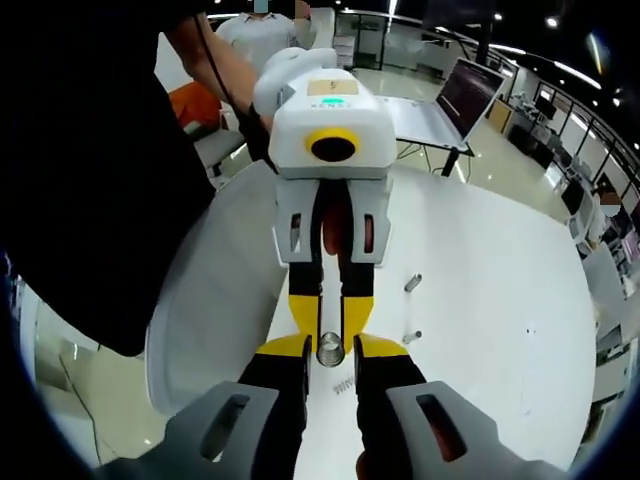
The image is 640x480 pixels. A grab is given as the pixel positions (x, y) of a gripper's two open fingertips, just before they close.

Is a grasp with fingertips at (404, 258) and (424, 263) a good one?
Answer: No

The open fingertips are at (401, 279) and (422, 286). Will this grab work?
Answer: Yes

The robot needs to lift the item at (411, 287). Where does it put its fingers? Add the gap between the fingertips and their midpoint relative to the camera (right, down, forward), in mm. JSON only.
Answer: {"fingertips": [[398, 277], [425, 291]], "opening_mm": 57, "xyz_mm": [150, 71, 353]}

